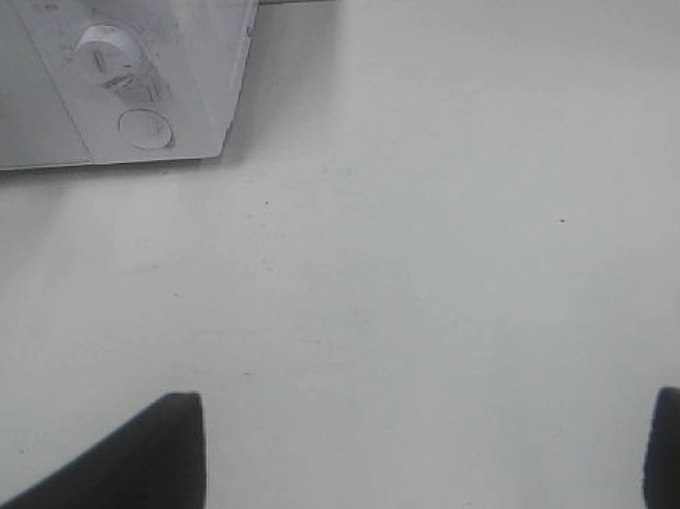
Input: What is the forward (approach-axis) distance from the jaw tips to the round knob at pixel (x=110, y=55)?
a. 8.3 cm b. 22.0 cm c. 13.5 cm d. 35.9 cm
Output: d.
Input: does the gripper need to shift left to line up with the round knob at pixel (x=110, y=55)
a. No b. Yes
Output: b.
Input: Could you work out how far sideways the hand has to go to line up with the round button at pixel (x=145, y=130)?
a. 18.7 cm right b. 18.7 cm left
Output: b.
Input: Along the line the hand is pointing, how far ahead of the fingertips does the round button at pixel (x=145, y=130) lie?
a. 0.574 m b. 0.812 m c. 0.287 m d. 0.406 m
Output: d.
